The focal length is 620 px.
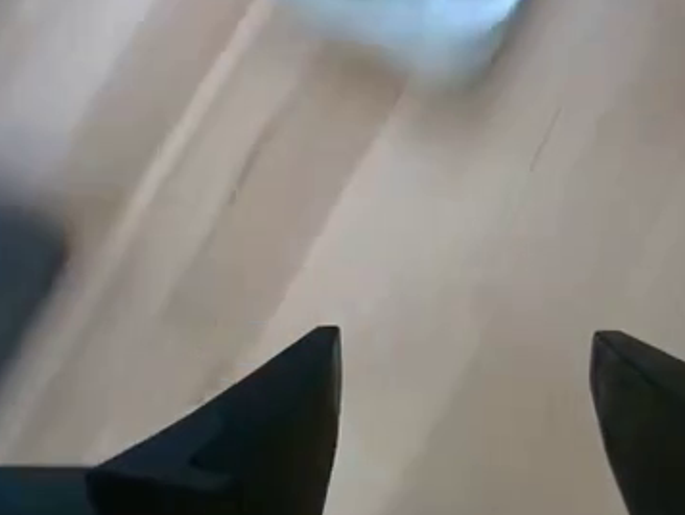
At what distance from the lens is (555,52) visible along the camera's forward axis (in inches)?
11.98

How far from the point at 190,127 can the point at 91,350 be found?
123 mm

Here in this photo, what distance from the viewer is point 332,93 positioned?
318mm

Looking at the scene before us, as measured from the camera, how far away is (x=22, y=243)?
0.328 m

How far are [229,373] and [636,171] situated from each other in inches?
8.79

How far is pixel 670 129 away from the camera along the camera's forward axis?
0.961ft

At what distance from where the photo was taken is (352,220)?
1.019ft

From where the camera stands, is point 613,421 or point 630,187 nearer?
point 613,421

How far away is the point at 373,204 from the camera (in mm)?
310

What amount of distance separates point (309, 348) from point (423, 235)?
21.4 centimetres

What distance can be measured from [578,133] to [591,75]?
3.1 cm

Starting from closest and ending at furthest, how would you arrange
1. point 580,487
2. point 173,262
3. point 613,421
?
1. point 613,421
2. point 580,487
3. point 173,262

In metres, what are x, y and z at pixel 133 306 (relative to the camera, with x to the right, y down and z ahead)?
(-0.104, 0.024, 0.322)

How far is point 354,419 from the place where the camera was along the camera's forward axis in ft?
0.988

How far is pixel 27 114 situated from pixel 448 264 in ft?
0.768

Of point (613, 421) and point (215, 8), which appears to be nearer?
point (613, 421)

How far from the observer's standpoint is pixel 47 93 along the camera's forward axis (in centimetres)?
34.0

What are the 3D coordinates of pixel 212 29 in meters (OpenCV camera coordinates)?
(-0.068, -0.119, 0.331)

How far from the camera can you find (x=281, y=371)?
8.7 cm

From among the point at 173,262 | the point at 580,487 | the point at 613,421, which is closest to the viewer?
the point at 613,421

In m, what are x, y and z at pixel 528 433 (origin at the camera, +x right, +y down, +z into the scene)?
(0.089, 0.083, 0.289)

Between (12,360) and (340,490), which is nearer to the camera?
(340,490)

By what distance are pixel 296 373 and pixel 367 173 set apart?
234 millimetres
